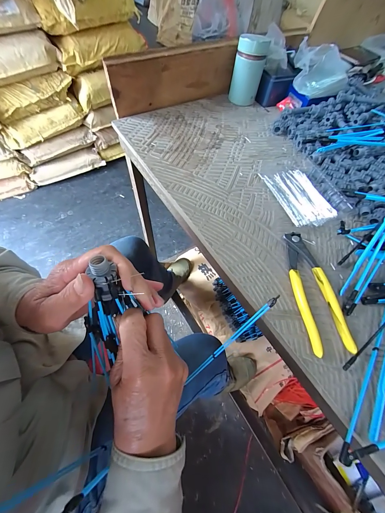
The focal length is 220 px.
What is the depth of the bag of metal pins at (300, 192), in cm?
38.3
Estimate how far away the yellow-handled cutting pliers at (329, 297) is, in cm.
28.9
